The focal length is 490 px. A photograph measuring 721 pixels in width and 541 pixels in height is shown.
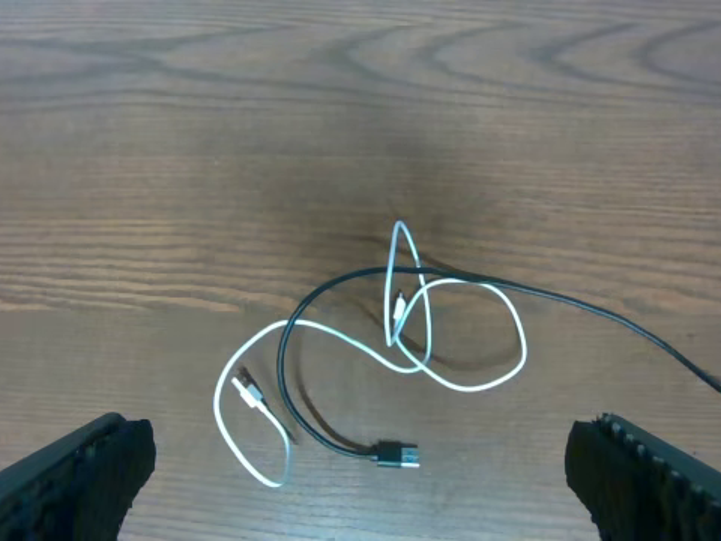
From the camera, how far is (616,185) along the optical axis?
1.351 feet

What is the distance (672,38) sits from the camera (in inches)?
18.03

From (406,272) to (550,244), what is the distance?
0.396 ft

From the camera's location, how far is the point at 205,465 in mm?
355

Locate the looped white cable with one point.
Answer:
[464,385]

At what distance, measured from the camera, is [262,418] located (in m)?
0.364

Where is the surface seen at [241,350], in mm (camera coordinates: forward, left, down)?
(380, 93, 63)

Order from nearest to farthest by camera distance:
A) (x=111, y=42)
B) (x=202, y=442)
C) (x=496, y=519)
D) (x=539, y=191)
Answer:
(x=496, y=519)
(x=202, y=442)
(x=539, y=191)
(x=111, y=42)

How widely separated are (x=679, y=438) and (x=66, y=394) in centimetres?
45.9

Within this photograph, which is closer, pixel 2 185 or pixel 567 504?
pixel 567 504

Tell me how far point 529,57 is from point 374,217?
219 mm

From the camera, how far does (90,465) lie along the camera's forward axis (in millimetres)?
76

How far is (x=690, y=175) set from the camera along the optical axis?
16.22 inches

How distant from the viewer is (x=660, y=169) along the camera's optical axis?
0.415 m

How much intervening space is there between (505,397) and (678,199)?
22.6cm

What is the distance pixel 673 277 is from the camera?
38.5 centimetres

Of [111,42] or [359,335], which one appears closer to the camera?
[359,335]

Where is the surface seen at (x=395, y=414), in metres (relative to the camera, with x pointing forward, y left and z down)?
(0.361, -0.026, 0.106)
